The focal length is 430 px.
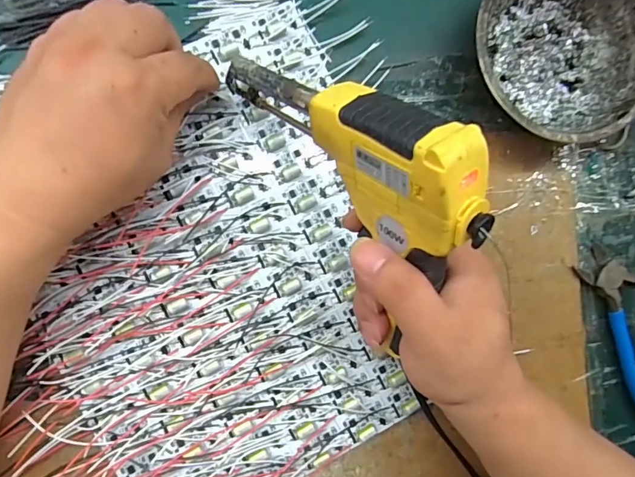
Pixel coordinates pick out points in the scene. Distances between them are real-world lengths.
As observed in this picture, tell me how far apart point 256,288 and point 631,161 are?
0.298m

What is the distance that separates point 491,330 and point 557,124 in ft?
0.631

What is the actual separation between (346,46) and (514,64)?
4.60 inches

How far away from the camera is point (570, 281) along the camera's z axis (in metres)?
0.312

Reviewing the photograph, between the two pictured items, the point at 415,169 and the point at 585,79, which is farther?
the point at 585,79

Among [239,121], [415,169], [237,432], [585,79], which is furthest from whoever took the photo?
[585,79]

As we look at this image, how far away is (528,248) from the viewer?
0.313 meters

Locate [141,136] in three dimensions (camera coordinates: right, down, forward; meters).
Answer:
(-0.086, -0.049, 0.218)

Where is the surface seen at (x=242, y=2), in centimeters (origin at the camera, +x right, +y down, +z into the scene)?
(-5.0, -15.7, 30.7)

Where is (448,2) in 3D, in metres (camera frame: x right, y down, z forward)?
(0.095, -0.169, 0.325)

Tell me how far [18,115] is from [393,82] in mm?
228

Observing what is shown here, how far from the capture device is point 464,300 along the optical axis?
0.206 metres

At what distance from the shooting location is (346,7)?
31.3 centimetres

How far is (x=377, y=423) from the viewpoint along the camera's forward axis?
28.7cm

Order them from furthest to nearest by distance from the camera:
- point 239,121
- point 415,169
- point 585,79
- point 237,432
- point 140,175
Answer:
1. point 585,79
2. point 239,121
3. point 237,432
4. point 140,175
5. point 415,169

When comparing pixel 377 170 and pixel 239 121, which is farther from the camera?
pixel 239 121

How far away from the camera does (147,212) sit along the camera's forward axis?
11.19 inches

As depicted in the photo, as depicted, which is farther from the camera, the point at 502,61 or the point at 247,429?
the point at 502,61

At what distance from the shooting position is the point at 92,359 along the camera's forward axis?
0.273 metres

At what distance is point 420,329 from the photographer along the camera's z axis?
0.192 meters

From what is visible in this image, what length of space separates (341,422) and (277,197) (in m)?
0.160

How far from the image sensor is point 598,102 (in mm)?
317

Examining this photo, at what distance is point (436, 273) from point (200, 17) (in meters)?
0.234
